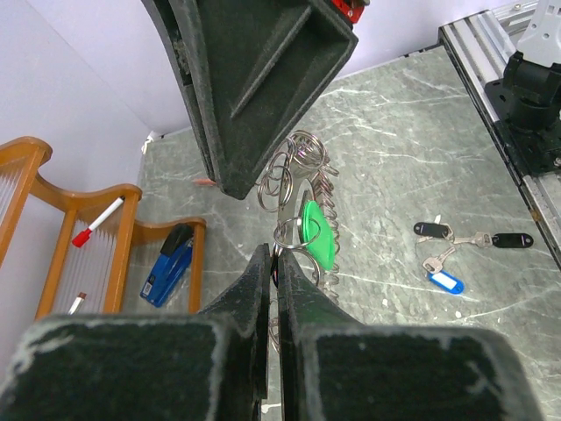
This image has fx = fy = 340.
- How far is the green key at column 313, row 232 from where the picture was taken, in centimeters? Tell me briefly.
- The depth is 15.3 cm.
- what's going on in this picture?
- a dark gripper is holding a bunch of wire rings with a green-headed piece over a grey marbled surface, with more keys, a wooden rack and some markers around it.
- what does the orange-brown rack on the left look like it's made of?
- it looks like it's made of wood.
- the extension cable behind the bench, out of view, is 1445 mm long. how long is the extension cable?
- 1445 mm
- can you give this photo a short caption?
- gripper lifting a tangle of metal rings
